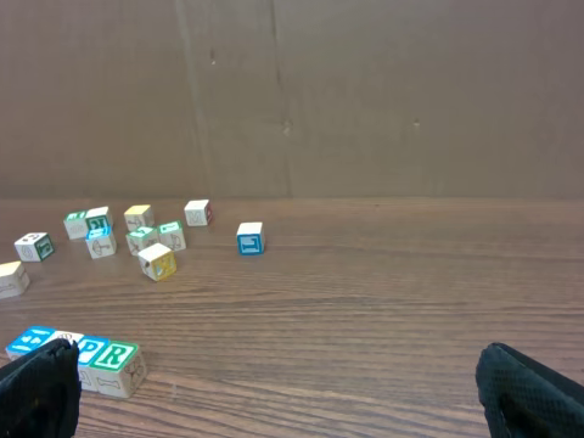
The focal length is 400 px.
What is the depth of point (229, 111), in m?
0.617
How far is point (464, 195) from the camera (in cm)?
58.9
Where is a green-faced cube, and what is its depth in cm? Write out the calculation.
Pixel: (118, 369)
Edge pixels: (100, 392), (138, 348)
Apparent span = √((138 - 100)² + (392 - 348)²) = 58 px
True span ≈ 4.7 cm
Distance = focal length × true span / apparent span = 400 × 4.7 / 58 = 32.4 cm
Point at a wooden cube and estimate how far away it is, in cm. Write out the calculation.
Pixel: (156, 256)
Edge pixels: (142, 269), (172, 254)
Apparent span = √((172 - 142)² + (269 - 254)²) = 34 px
True span ≈ 4.0 cm
Distance = focal length × true span / apparent span = 400 × 4.0 / 34 = 47.1 cm
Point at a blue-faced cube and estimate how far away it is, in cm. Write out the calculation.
Pixel: (251, 241)
Edge pixels: (251, 223), (251, 254)
Apparent span = 254 - 223 = 31 px
True span ≈ 4.0 cm
Distance = focal length × true span / apparent span = 400 × 4.0 / 31 = 51.6 cm
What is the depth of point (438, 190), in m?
0.594
